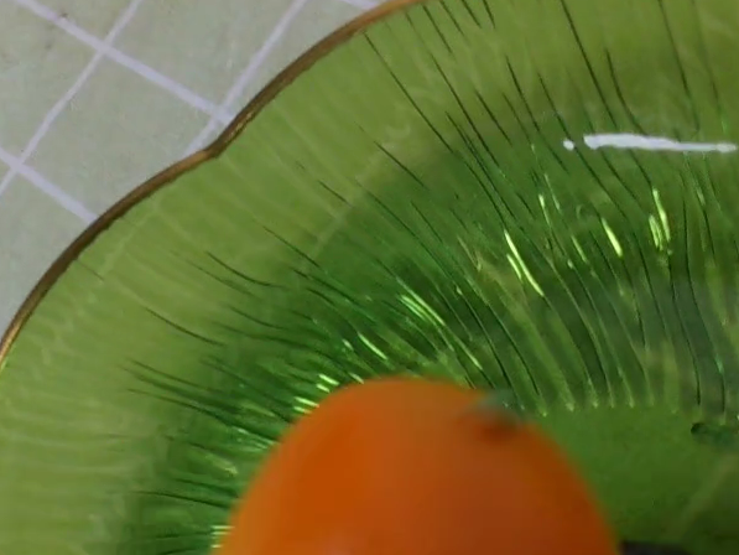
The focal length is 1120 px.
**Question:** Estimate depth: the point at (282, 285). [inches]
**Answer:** The point at (282, 285) sits about 9.4 in away.

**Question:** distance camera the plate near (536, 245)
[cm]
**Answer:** I'd say 23.1 cm.

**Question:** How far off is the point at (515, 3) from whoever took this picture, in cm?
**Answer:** Approximately 22.2 cm.

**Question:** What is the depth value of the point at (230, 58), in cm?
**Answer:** It's 31.9 cm away.

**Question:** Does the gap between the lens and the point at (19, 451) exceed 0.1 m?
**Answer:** Yes

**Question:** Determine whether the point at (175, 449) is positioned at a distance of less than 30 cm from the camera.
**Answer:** Yes

